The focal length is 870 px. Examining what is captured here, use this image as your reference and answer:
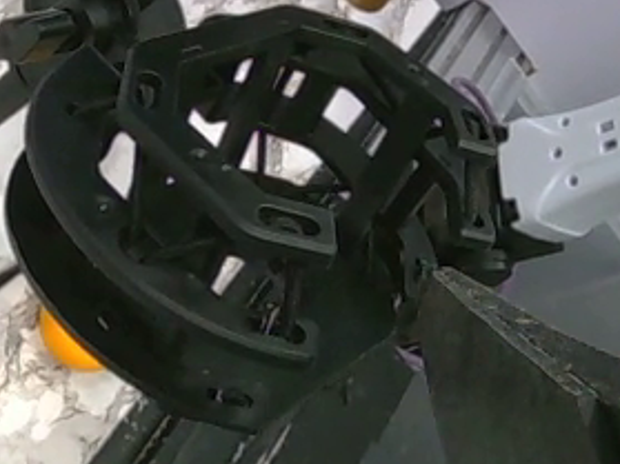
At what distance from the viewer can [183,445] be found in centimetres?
50.1

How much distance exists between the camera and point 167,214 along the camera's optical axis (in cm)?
16.0

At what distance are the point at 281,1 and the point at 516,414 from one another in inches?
22.47

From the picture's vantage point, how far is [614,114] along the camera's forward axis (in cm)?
49.0

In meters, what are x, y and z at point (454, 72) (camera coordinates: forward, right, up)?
(0.768, 0.123, 0.139)

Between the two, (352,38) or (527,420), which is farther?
(352,38)

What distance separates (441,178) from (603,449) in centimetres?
11.7

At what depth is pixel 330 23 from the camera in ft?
0.65

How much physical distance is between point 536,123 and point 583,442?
1.458 feet

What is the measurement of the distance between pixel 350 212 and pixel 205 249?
4.7cm

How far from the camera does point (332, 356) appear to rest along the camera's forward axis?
0.586 feet

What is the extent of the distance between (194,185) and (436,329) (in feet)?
0.16

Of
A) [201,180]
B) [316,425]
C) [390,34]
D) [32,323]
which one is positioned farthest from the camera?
[390,34]

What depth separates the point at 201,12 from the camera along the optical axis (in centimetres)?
58.8

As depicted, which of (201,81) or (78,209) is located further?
(201,81)

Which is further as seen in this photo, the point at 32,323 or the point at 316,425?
the point at 316,425

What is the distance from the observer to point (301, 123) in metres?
0.20

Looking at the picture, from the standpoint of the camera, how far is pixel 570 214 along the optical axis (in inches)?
20.15

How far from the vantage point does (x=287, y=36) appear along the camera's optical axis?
19.0 centimetres

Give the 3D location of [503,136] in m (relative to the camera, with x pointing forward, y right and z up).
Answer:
(0.532, 0.113, 0.057)

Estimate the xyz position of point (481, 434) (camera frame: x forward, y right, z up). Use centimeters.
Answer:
(12.5, 2.3, -2.8)

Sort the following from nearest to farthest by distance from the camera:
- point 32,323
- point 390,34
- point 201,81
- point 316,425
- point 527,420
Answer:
point 527,420
point 201,81
point 32,323
point 316,425
point 390,34
